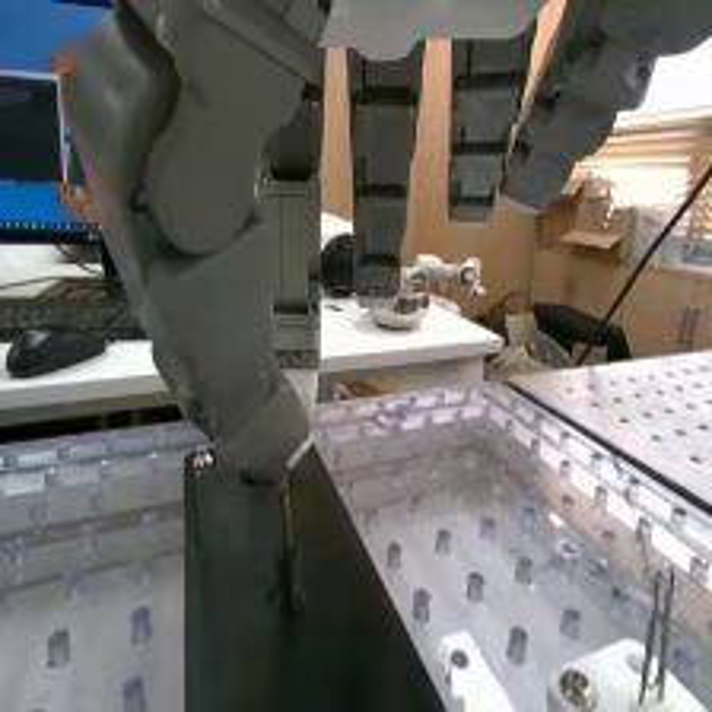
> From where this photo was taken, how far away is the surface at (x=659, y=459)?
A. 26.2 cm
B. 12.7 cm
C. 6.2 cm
A
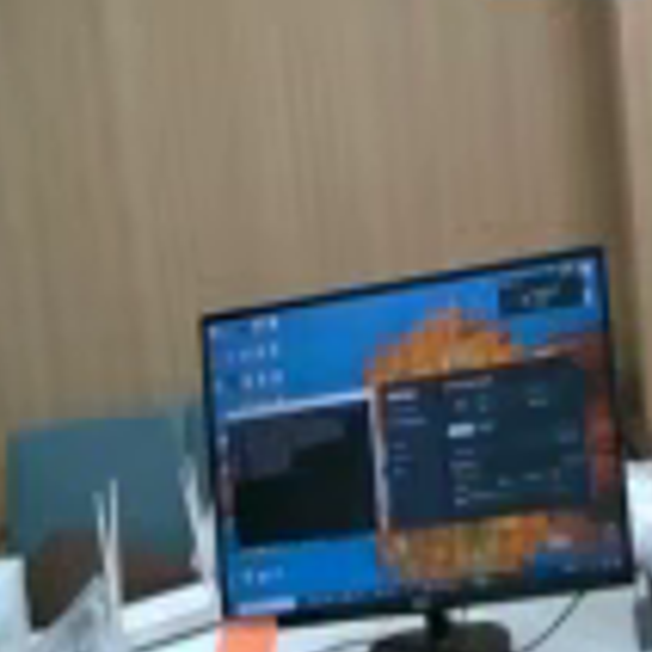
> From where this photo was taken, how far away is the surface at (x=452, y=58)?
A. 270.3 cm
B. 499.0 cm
A
